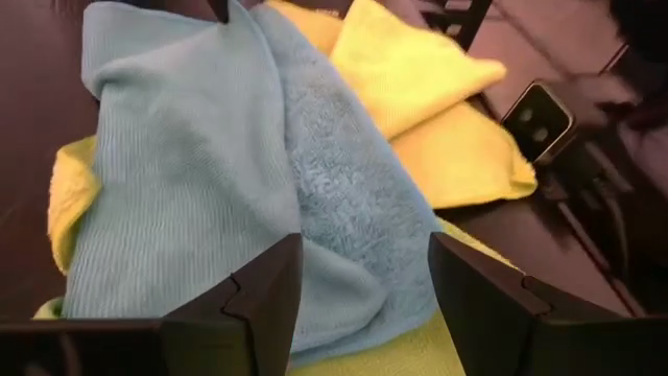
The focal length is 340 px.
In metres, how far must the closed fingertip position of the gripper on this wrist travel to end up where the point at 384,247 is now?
0.057

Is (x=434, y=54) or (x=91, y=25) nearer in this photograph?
(x=91, y=25)

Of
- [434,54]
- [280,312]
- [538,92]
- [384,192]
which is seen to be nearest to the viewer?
[280,312]

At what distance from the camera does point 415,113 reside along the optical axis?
236 millimetres

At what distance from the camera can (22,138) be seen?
0.635 feet

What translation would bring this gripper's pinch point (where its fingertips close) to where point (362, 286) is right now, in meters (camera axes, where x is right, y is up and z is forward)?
(0.001, -0.023, 0.040)

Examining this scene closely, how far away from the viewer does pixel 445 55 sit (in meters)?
0.287

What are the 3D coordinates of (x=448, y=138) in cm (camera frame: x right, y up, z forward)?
(7.7, 3.7, 23.4)

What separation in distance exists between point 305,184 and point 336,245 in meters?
0.038

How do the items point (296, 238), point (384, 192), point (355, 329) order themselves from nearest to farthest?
point (296, 238) → point (355, 329) → point (384, 192)

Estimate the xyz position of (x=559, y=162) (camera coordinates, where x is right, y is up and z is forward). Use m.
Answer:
(0.145, 0.019, 0.217)

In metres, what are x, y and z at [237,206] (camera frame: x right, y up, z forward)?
(-0.049, -0.008, 0.167)

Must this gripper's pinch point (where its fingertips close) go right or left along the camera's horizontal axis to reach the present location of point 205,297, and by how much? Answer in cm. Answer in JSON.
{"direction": "left", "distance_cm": 3.6}

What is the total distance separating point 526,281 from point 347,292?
0.295 feet

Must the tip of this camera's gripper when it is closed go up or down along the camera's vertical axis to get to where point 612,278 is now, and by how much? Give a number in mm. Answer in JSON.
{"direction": "down", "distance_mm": 31}

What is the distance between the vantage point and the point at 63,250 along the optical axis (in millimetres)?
143

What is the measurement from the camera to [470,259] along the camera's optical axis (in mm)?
83

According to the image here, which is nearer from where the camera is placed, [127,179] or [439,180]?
[127,179]

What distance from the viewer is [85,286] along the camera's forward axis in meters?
0.135

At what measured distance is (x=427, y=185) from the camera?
205 millimetres

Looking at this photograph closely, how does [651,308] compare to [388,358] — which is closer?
[388,358]

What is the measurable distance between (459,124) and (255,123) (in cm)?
14.5

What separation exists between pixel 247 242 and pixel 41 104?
0.569 ft

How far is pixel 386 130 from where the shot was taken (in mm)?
221

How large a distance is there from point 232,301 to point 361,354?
0.325ft

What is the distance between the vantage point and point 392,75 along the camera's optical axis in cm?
26.3

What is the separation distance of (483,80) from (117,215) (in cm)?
27.7
